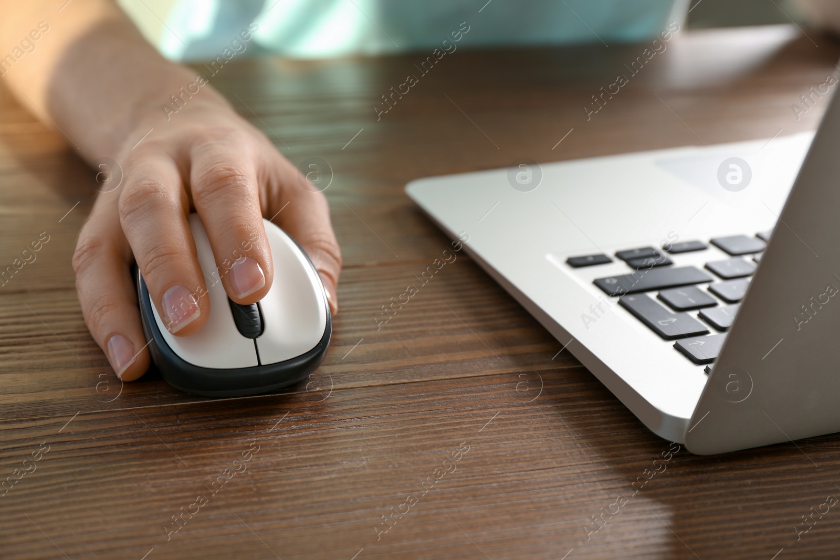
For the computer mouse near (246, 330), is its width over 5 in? nope
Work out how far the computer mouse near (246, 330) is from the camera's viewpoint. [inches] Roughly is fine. 11 in
